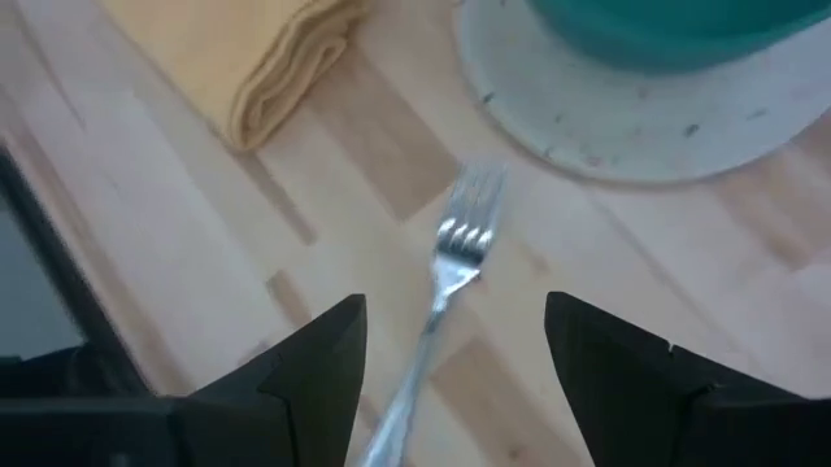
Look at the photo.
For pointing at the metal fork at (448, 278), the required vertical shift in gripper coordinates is down.
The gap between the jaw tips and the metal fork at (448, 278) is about 126 millimetres.
